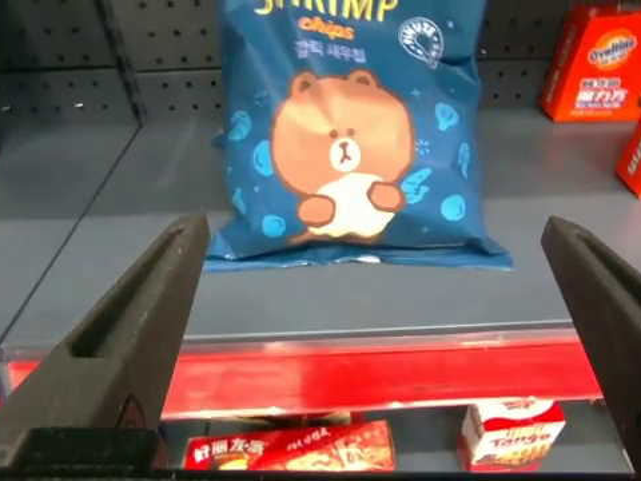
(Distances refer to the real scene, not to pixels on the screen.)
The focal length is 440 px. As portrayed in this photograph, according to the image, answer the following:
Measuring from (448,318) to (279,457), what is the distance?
13.44 inches

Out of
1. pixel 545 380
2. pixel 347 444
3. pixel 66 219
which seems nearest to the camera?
pixel 545 380

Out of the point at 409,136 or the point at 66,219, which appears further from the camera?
the point at 66,219

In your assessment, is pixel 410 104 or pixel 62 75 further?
pixel 62 75

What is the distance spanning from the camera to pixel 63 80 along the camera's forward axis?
0.43 metres

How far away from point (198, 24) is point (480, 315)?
35.5cm

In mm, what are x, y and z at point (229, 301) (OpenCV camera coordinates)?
(-57, 38, 277)

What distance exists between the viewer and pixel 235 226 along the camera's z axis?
289 mm

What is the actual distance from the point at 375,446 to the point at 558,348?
0.32m

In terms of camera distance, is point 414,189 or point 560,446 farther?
point 560,446

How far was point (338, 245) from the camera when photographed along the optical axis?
293 mm

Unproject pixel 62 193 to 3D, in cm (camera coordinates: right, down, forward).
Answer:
(-21.6, -4.0, 37.5)

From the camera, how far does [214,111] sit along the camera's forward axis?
1.510ft

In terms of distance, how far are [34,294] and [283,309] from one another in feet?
0.54

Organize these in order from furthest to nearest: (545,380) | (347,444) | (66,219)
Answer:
(347,444)
(66,219)
(545,380)

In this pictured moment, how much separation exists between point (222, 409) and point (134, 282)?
7.69 inches

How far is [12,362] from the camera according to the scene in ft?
0.85

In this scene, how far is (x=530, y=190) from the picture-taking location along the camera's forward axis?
348 mm

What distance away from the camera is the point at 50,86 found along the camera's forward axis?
0.44m

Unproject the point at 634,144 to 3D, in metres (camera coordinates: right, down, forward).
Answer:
(0.252, -0.077, 0.329)

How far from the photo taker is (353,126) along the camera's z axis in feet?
0.82

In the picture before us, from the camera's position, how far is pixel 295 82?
248 millimetres

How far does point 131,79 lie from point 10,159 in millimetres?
135
